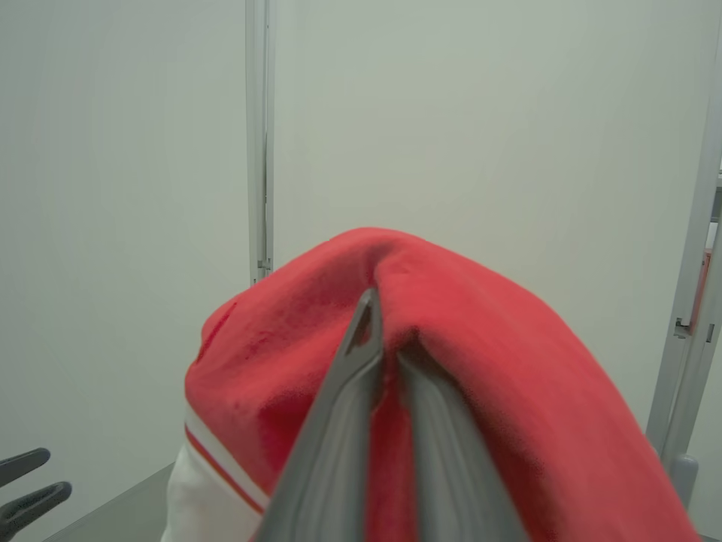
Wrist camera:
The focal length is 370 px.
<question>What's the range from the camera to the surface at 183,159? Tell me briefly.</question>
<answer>791 mm.</answer>
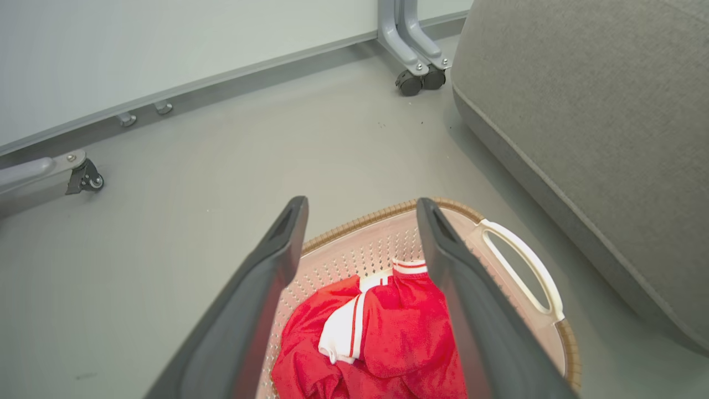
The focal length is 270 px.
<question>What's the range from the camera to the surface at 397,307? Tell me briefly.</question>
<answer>347 mm.</answer>
